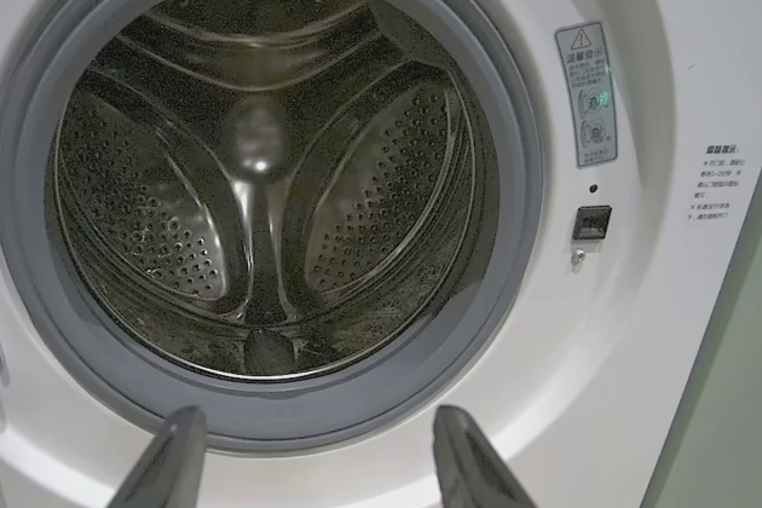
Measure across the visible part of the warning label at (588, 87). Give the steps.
Actual span ~ 8.0 cm
Edge pixels: (578, 25), (602, 162)
Apparent span = sqrt((602 - 578)**2 + (162 - 25)**2) = 139 px
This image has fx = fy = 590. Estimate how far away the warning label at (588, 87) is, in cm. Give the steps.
Distance = focal length * actual span / apparent span = 590 * 8.0 / 139 = 34.0 cm
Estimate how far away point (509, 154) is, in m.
0.348
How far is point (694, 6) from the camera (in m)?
0.299
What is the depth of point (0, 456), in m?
0.414
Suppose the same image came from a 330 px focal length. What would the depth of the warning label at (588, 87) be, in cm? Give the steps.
Distance = focal length * actual span / apparent span = 330 * 8.0 / 139 = 19.0 cm
